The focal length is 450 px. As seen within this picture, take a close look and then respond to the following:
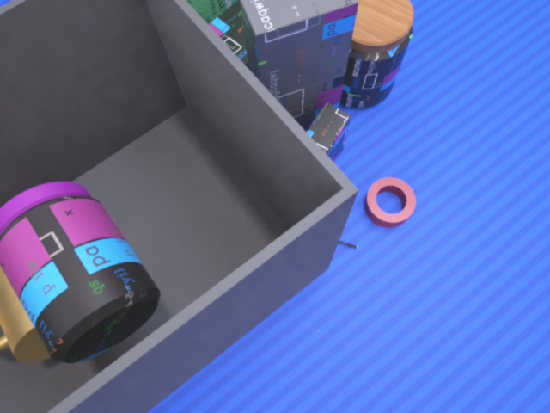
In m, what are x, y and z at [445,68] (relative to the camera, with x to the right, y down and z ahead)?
(0.207, -0.168, 0.548)

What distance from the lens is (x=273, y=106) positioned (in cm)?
28.3

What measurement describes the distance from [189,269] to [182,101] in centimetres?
19.6

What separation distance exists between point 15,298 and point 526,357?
1.512 ft

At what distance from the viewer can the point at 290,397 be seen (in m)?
0.429

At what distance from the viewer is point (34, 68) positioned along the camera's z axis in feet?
1.198

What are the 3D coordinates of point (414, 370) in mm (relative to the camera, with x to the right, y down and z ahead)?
(134, 157, 433)

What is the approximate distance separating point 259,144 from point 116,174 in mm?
225

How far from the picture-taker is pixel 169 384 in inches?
14.87

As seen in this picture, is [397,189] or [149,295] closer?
[149,295]

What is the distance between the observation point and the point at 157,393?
0.375 meters

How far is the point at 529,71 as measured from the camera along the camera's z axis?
54.3 centimetres

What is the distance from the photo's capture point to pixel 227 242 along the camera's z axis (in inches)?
18.86

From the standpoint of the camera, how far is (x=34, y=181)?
0.469m

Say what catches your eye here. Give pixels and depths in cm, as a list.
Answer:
- jar [73,271]: 29.3 cm
- box [300,51]: 37.6 cm

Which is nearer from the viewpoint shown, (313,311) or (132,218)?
(313,311)

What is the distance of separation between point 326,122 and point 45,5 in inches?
10.01

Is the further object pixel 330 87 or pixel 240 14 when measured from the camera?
pixel 240 14
